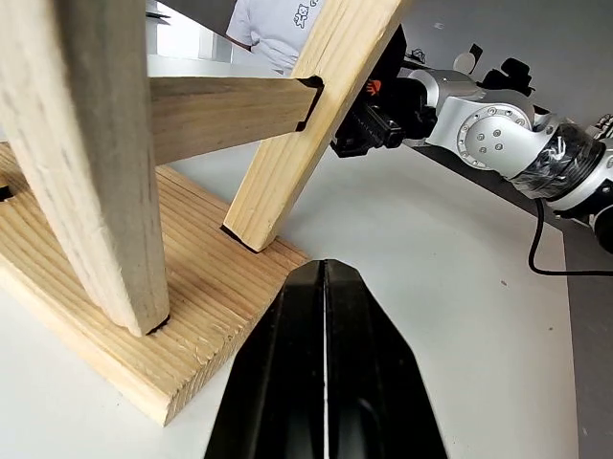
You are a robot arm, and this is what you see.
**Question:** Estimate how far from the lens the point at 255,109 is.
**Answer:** Maybe 12.7 cm.

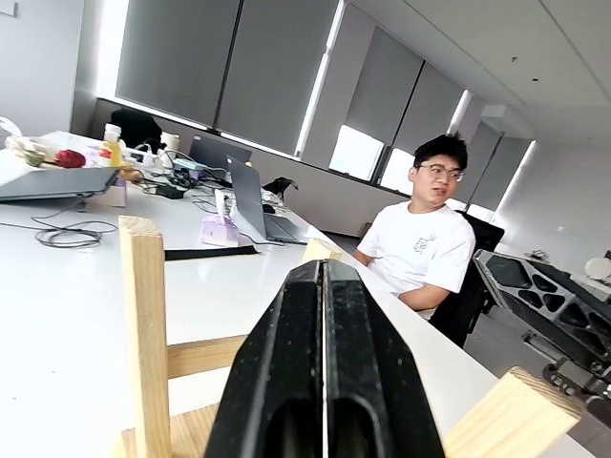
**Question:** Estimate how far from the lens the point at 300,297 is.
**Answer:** Maybe 6.9 cm.

